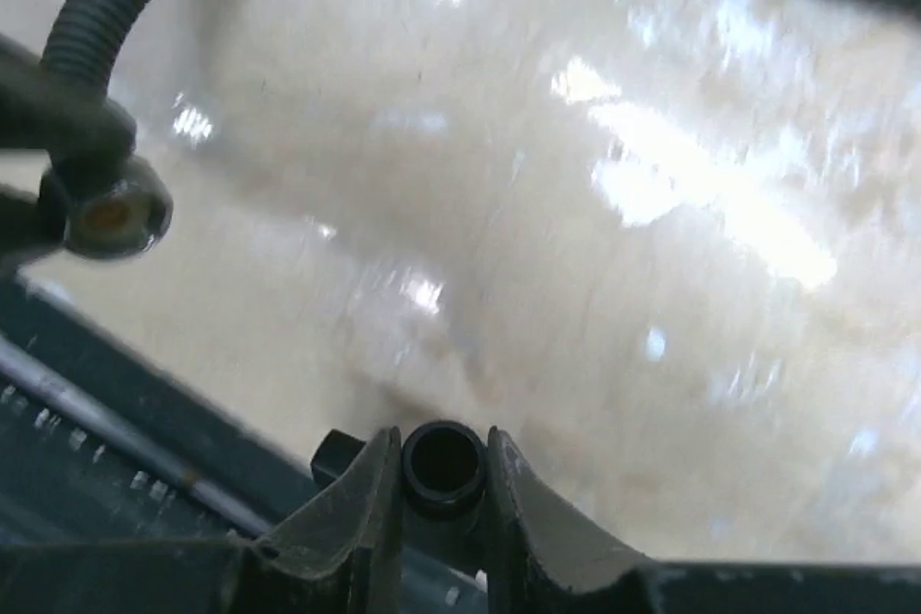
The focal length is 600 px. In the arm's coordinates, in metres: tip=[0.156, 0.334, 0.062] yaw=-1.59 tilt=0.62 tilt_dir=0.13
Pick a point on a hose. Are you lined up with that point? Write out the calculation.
Hose: pixel (90, 31)
Spot straight below the gripper: (445, 442)
Gap right in the picture ~ -0.071 m
Gap up in the picture ~ 0.092 m
Picture right, in the arm's axes = (cos(yaw), sin(yaw)) = (cos(-1.59), sin(-1.59)) = (-0.019, -1.000)
Picture up, in the arm's axes = (-sin(yaw), cos(yaw)) = (1.000, -0.019)
Move = gap right * picture right + gap up * picture up = -0.071 * (-0.019, -1.000) + 0.092 * (1.000, -0.019) = (0.093, 0.069) m
New position = tip + move = (0.156, 0.334) + (0.093, 0.069) = (0.249, 0.403) m
Length of the move = sqrt(0.093**2 + 0.069**2) = 0.116 m
Lined up (within 0.02 m)? 0.116 >= 0.02, so no
